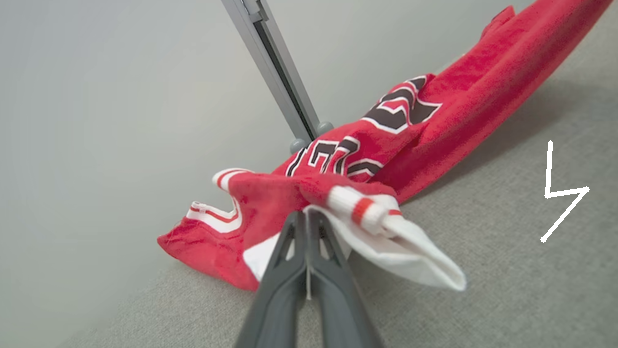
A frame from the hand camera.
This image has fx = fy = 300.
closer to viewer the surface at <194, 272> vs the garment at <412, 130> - the garment at <412, 130>
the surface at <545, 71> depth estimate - 19 centimetres
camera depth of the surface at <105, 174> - 52 centimetres
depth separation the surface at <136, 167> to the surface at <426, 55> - 18 centimetres
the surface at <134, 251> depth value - 59 centimetres
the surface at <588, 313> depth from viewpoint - 12 centimetres
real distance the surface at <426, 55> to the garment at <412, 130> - 62 centimetres
